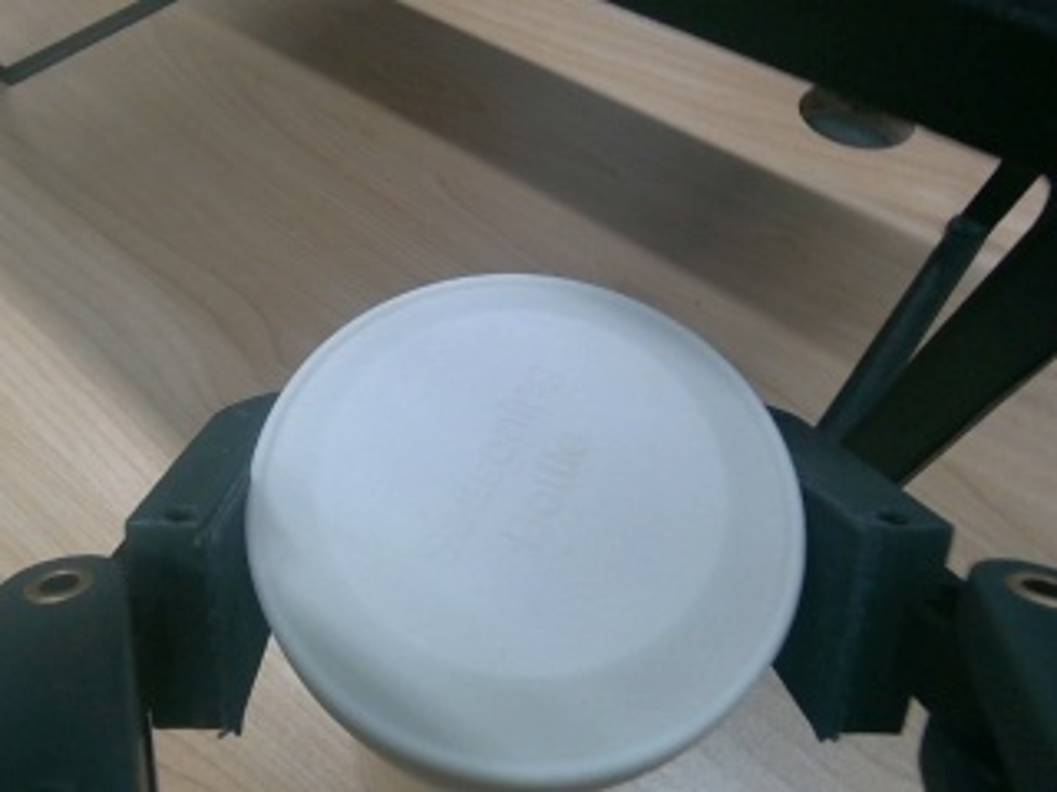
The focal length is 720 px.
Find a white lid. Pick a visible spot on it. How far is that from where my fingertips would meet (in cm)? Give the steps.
Where the fingertips would meet: at (491, 451), depth ≈ 11.2 cm
White lid: at (526, 546), depth ≈ 8.4 cm
Ahead = object depth − fingertip depth = 8.4 − 11.2 = -2.8 cm
Right of the fingertips ≈ 0.2 cm
Down from the fingertips ≈ 0.9 cm
Total distance = √(ahead² + right² + down²) = √((-2.8)² + 0.2² + 0.9²) = 2.9 cm
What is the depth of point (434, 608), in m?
0.081
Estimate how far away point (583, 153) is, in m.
0.391
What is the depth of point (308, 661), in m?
0.079
